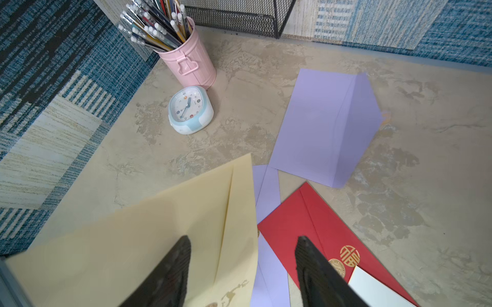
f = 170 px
A scan reads the image's pixels row by row starting from the bottom. Which does it reach first, the red envelope @ 303,216 or the purple envelope @ 334,118?
Options: the purple envelope | the red envelope
the red envelope
To blur out the purple envelope @ 334,118 for privacy, which half of the image should I blur, right or left?
Options: right | left
right
After turning the picture upside down, would the red envelope @ 303,216 end up nearer the top edge than the purple envelope @ 334,118?
Options: yes | no
yes
Suppose the planner mirrors the frame horizontally. Which side, left or right, holds the purple envelope @ 334,118?
Options: right | left
left
